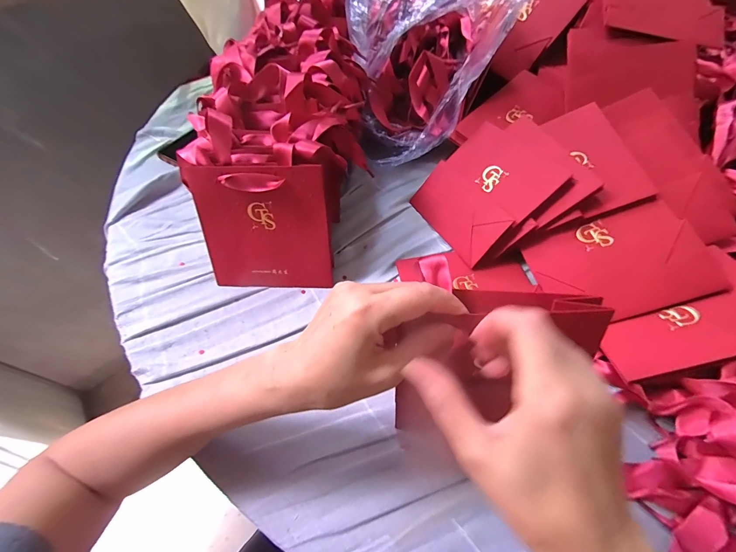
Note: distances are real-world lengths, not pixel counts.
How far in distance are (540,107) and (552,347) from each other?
419mm

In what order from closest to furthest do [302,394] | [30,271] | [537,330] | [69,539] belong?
[537,330], [302,394], [69,539], [30,271]

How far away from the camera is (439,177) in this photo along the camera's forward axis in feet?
1.429

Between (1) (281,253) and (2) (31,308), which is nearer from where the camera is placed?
(1) (281,253)

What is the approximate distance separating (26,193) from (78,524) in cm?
97.3

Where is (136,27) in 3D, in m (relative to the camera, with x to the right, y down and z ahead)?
(-0.524, -0.562, 0.748)

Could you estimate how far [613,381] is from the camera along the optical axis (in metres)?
0.300

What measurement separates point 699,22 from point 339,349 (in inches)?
23.25

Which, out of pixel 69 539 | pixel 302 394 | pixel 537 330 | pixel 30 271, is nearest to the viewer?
pixel 537 330

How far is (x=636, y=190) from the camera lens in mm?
340

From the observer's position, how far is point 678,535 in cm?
24.0

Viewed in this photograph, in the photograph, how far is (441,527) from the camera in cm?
25.5

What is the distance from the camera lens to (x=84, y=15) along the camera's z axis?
2.078ft

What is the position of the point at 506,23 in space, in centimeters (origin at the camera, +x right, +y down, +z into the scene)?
(16.7, -30.4, 39.9)

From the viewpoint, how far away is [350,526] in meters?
0.259

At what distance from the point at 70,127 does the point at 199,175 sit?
0.745 metres

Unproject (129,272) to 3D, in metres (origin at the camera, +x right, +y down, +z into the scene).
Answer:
(-0.303, -0.005, 0.420)

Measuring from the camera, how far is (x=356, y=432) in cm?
29.8

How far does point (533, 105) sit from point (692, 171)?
20.2 cm

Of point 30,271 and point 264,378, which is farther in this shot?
point 30,271

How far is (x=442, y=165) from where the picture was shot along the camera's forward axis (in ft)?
1.431

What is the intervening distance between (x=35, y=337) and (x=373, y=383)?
4.466 ft
